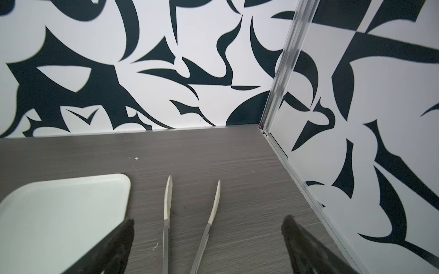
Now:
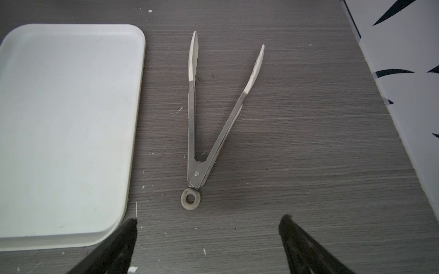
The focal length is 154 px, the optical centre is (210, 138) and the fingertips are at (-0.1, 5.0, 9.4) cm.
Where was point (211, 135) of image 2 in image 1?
[184, 270]
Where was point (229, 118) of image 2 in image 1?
[199, 248]
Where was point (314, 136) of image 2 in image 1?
[271, 254]
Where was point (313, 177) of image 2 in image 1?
out of view
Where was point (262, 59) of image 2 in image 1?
[220, 190]
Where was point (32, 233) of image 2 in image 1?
out of view
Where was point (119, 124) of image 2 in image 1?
out of view
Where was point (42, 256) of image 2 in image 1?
out of view
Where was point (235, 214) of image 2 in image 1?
out of view
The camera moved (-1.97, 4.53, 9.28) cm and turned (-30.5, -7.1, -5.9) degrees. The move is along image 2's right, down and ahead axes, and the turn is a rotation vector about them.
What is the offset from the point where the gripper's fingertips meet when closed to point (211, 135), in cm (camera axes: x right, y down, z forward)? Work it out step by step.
In image 1: (184, 270)
Lens distortion: small, but non-square pixels can throw off triangulation
Depth by eye: about 22.1 cm
Right of the camera = (x - centre x) * depth / focal length = (211 - 210) * 22.1 / 154 = 0.1 cm
Down from the camera = (y - centre y) * depth / focal length = (135 - 138) * 22.1 / 154 = -0.4 cm
From the fingertips = (right, down, depth) - fingertips = (0.1, -0.4, 22.1) - (-0.1, 5.0, 9.4) = (0.2, -5.4, 12.7) cm
Would the fingertips close on that exact spot? no
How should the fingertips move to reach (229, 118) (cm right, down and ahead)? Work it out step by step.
In image 1: (199, 248)
Lens distortion: small, but non-square pixels can throw off triangulation
Depth by eye: about 21.2 cm
Right of the camera: about 2.6 cm
Down from the camera: about -2.5 cm
From the fingertips = (right, down, depth) - fingertips = (2.6, -2.5, 21.2) - (-0.1, 5.0, 9.4) = (2.7, -7.5, 11.8) cm
Would the fingertips close on that exact spot? no
